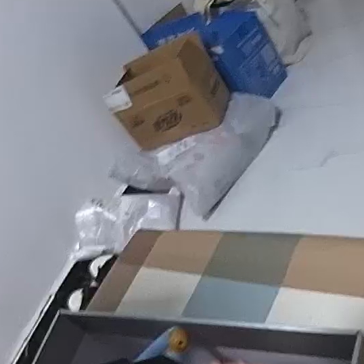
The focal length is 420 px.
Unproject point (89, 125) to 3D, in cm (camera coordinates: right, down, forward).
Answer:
(-26.6, -16.8, 118.0)

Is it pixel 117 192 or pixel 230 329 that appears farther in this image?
pixel 117 192

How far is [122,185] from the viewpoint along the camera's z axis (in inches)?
48.73

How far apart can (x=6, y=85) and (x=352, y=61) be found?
3.419ft

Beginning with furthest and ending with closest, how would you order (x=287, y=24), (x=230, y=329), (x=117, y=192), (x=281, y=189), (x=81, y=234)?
1. (x=287, y=24)
2. (x=117, y=192)
3. (x=81, y=234)
4. (x=281, y=189)
5. (x=230, y=329)

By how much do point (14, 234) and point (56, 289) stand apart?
7.56 inches

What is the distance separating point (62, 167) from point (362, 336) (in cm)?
106.8

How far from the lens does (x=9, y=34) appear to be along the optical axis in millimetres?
996

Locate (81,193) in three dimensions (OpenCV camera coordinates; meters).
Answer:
(-0.283, 0.023, 1.150)

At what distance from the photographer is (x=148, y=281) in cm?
30.9

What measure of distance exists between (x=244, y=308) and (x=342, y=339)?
115 mm

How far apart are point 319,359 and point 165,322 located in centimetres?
7.2

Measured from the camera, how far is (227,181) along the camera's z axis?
1062mm

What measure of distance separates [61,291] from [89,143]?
1.365 ft

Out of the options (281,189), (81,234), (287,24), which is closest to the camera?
(281,189)

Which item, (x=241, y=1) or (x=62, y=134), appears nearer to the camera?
(x=62, y=134)

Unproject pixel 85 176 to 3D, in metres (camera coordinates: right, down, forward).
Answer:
(-0.273, -0.023, 1.166)

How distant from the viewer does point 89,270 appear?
107.6 cm

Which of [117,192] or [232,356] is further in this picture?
[117,192]

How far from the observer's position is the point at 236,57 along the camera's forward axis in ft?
3.971

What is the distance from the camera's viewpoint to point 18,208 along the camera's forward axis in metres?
1.020

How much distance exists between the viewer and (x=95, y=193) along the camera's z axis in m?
1.184

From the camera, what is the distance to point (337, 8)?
67.30 inches
